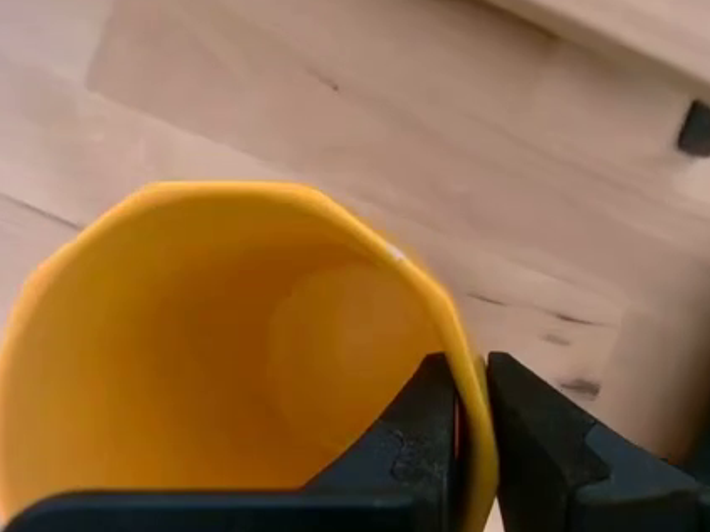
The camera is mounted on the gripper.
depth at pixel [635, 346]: 7.5 inches
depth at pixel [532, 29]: 7.7 inches
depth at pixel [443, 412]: 3.0 inches
